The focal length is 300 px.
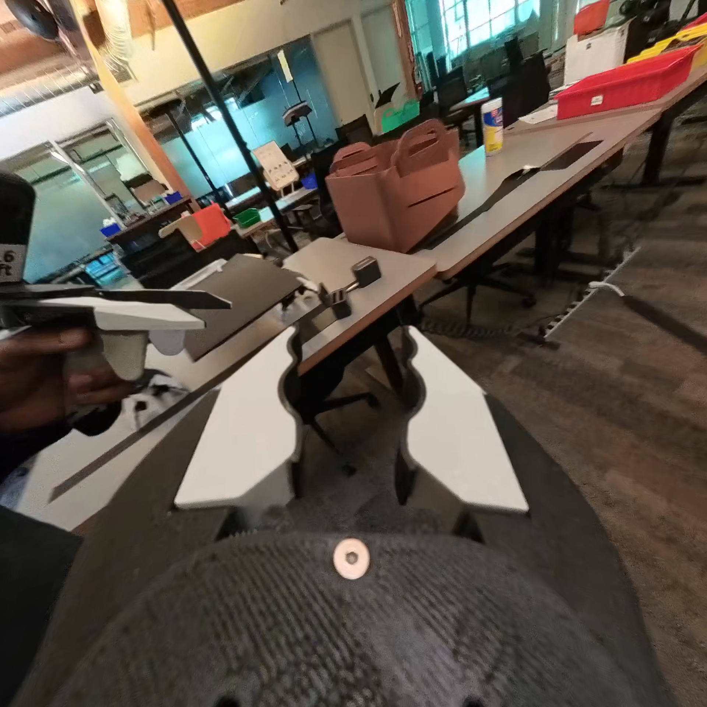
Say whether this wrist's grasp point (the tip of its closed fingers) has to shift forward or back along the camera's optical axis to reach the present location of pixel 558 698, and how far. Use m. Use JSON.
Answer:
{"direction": "back", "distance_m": 0.116}

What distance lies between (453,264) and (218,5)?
275.64 inches

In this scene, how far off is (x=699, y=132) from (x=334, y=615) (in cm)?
423.4

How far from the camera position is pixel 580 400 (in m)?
1.216

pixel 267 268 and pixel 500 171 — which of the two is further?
pixel 500 171

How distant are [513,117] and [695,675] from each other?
8.588 ft

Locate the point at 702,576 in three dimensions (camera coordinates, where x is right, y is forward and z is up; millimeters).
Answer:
(909, 772, -580)

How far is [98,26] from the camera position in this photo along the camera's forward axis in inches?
139.02

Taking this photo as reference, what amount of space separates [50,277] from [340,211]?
612.0cm

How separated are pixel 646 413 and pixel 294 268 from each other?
1458 millimetres

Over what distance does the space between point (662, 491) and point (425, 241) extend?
1.097 metres

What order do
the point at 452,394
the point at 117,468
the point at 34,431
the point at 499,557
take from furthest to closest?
the point at 117,468 → the point at 34,431 → the point at 452,394 → the point at 499,557

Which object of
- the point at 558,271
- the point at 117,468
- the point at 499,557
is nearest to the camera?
the point at 499,557

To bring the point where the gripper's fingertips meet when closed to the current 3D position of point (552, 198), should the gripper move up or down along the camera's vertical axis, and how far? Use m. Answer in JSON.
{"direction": "up", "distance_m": 0.502}

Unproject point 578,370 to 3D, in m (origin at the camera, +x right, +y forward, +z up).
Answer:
(0.997, 1.315, -0.078)

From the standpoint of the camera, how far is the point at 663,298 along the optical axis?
142.9cm

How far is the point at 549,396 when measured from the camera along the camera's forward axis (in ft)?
4.195

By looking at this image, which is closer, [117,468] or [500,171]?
[117,468]

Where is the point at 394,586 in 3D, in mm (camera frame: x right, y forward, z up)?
(6, 47, -37)

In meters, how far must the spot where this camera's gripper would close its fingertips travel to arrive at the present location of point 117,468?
0.813

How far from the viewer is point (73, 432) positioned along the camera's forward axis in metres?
0.885

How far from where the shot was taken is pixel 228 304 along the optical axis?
25.7cm

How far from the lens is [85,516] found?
1.994 feet

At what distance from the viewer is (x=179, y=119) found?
4.737 m

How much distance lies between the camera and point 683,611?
742 millimetres

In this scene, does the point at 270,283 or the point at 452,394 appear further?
the point at 270,283

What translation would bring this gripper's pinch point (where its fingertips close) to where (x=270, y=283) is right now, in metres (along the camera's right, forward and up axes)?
(-0.195, 0.548, 0.151)
